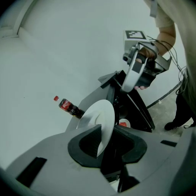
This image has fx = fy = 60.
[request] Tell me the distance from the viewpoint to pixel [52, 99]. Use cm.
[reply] 41.6 centimetres
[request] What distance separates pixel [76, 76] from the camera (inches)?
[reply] 24.7 inches
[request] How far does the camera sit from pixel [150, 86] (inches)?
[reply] 23.6 inches
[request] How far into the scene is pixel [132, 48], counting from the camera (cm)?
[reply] 10.3 centimetres
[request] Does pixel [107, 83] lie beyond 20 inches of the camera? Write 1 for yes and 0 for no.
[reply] 0
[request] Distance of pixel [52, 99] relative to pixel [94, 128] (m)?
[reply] 0.495 metres
